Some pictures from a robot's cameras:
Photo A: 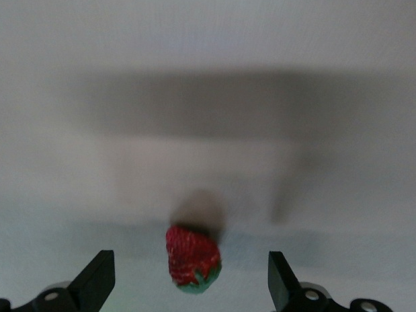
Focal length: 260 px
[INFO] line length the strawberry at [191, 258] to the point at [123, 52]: 11.5cm
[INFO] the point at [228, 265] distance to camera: 16.7cm
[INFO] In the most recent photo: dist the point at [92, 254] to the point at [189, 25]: 15.5cm
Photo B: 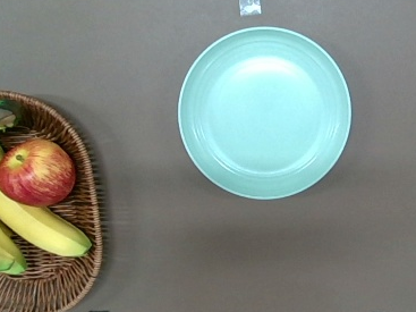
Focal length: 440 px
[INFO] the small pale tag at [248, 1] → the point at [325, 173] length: 21.7cm
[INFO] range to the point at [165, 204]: 55.8cm
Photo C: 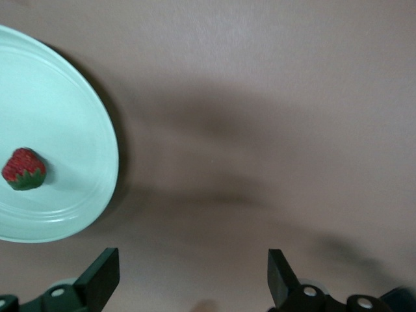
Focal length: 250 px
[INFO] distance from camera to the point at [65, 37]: 21.0cm
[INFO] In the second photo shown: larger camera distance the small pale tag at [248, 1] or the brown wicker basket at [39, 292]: the brown wicker basket
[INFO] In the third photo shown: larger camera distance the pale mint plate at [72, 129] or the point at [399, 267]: the point at [399, 267]
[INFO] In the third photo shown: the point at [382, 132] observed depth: 23.8cm
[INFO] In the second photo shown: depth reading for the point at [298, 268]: 55.0cm
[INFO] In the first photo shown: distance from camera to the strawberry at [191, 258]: 15.1cm
